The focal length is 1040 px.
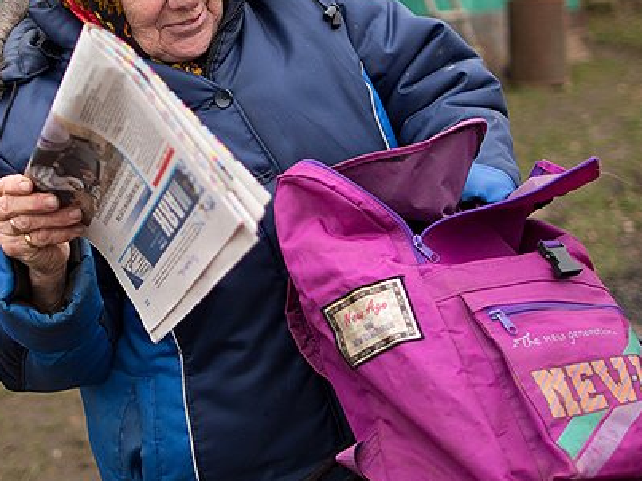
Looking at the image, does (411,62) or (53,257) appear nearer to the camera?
(53,257)

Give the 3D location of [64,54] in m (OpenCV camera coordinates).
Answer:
(-0.42, -0.30, 1.71)

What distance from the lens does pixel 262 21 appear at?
1765 millimetres

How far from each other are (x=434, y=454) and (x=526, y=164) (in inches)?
282

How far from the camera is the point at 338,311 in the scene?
51.2 inches

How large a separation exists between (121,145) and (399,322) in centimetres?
40

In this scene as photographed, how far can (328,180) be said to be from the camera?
1.33 metres

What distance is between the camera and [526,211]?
4.77 feet

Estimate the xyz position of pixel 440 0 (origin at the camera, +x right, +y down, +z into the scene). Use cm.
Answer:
(138, -277, 1205)

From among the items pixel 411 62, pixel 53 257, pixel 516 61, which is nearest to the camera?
pixel 53 257

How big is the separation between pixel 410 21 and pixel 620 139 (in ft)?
23.7

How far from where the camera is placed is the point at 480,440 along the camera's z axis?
120 centimetres

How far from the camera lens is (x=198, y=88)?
5.36ft

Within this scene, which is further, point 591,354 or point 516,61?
point 516,61

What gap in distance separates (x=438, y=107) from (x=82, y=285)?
2.21ft

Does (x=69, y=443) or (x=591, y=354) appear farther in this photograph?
(x=69, y=443)

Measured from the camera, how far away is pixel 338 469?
1707 mm

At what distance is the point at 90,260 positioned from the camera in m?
1.56

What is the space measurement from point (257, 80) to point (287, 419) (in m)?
0.56

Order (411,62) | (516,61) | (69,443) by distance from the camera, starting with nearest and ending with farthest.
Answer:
(411,62)
(69,443)
(516,61)

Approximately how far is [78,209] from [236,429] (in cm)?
49

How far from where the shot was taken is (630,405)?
1258mm

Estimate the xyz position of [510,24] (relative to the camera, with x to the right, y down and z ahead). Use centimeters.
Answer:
(207, -235, 1139)
